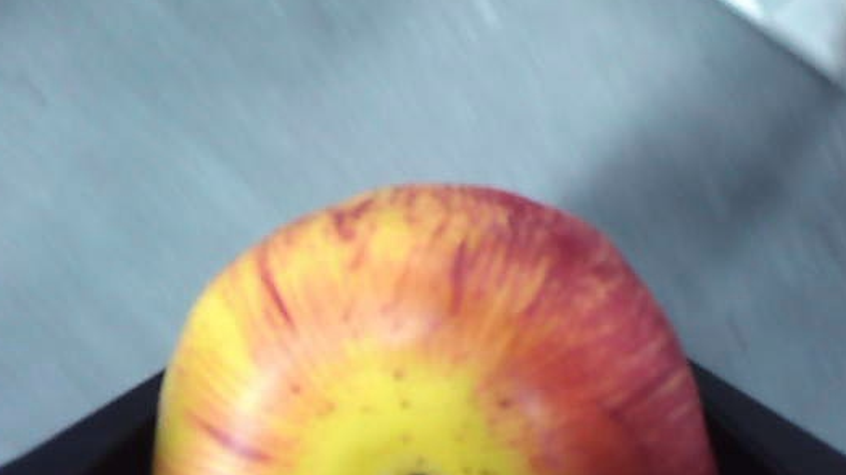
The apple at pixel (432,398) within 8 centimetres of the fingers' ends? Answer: Yes
